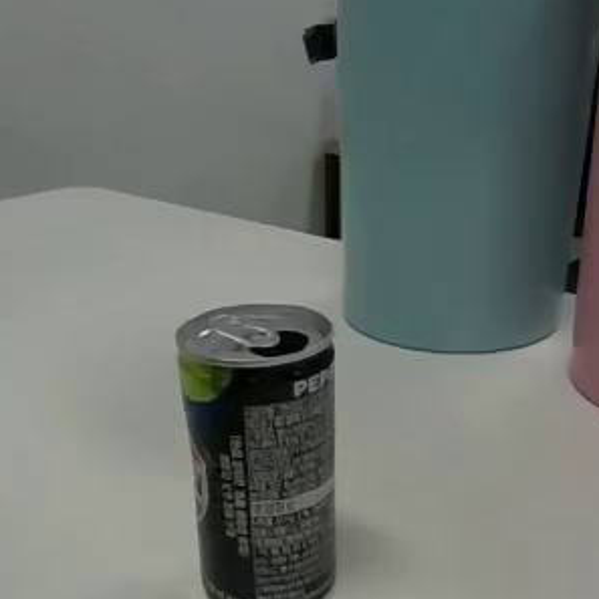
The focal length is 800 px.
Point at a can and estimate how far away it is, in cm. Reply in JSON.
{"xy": [257, 400], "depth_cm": 24.5}
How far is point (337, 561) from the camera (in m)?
0.317
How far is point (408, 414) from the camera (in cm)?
42.9
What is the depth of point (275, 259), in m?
0.699
